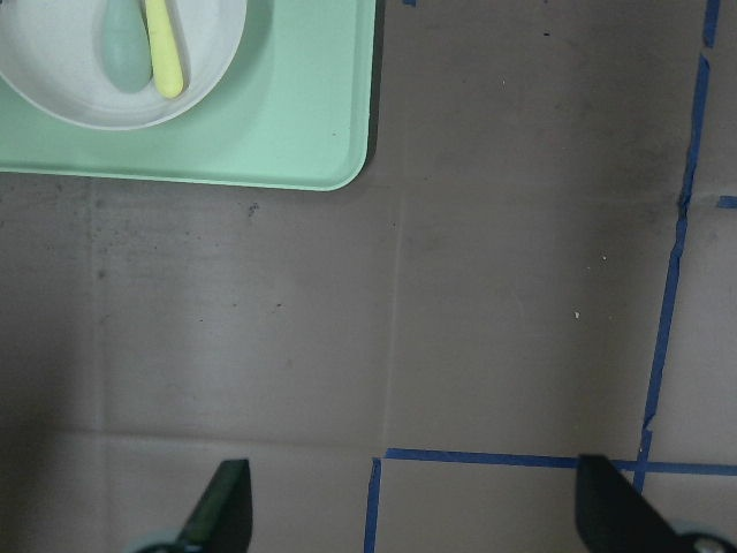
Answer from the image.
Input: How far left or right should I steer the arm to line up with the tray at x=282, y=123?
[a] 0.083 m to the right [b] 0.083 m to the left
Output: [b] 0.083 m to the left
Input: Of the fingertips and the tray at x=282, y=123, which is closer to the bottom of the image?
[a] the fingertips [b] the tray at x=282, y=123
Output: [a] the fingertips
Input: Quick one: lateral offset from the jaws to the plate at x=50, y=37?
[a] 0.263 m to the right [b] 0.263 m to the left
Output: [b] 0.263 m to the left
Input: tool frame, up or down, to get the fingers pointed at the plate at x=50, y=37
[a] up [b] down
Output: [a] up
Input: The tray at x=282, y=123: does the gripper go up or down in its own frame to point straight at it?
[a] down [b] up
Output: [b] up
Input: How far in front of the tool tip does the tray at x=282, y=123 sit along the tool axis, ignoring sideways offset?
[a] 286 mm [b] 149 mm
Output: [a] 286 mm
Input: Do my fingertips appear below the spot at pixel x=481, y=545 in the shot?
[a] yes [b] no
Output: [b] no
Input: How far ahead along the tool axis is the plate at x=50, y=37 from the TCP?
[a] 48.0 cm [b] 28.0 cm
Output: [b] 28.0 cm
